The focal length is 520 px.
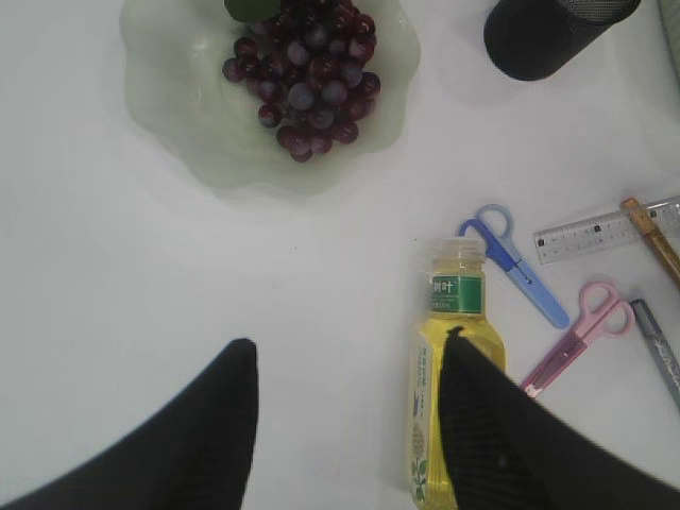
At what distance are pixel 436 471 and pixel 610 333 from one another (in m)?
0.20

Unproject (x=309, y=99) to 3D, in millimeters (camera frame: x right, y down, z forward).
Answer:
(-22, -99, 373)

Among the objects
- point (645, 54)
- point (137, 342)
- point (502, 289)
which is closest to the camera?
point (137, 342)

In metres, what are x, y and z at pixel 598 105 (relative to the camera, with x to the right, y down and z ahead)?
(0.234, -0.120, 0.479)

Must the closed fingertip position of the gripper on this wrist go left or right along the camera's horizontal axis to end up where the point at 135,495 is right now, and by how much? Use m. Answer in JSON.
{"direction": "left", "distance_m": 0.027}

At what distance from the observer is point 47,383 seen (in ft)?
1.33

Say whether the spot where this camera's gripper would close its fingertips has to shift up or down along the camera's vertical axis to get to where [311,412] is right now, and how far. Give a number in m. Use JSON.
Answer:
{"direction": "down", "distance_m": 0.109}

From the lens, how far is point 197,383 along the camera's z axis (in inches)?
3.76

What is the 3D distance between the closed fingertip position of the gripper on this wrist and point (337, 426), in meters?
0.33

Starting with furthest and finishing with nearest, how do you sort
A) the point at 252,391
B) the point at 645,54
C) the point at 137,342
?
the point at 645,54 → the point at 137,342 → the point at 252,391

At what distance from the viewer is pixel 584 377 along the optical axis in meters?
0.45

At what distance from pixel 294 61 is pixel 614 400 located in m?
0.39

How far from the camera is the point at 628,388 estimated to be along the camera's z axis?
0.45 m

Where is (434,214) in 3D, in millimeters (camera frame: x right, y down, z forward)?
(81, -20, 451)

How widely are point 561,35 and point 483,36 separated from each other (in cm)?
9.1

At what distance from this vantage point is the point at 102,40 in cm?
43.7

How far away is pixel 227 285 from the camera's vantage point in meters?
0.43

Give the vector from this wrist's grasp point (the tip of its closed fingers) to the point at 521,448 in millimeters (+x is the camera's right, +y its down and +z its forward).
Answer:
(23, -2, -45)

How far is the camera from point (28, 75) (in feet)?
1.40

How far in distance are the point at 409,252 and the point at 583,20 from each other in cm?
21.3

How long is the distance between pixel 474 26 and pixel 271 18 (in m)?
0.20

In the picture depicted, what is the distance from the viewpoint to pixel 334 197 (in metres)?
0.44

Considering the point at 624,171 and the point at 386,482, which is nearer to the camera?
the point at 386,482

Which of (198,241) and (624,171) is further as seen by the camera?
(624,171)

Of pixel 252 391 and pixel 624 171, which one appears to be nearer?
pixel 252 391

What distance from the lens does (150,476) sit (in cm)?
6.8

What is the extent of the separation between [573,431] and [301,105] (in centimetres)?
32.7
